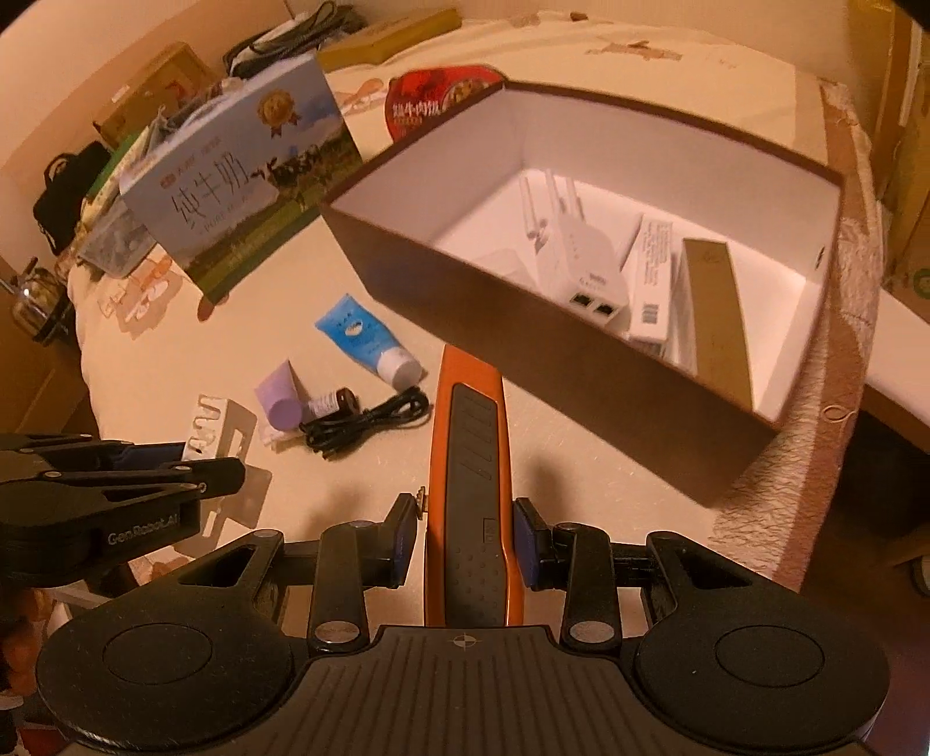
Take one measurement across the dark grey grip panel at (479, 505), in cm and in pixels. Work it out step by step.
Actual span ≈ 1.7 cm
Edge pixels: (445, 505), (499, 505)
Apparent span = 499 - 445 = 54 px
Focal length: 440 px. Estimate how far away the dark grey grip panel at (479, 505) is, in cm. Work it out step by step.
Distance from the camera = focal length · actual span / apparent span = 440 · 1.7 / 54 = 13.9 cm
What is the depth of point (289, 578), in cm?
8.3
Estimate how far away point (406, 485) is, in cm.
30.0
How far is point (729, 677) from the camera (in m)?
0.042
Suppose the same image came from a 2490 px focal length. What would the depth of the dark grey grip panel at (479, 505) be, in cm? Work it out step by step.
Distance from the camera = focal length · actual span / apparent span = 2490 · 1.7 / 54 = 78.4 cm
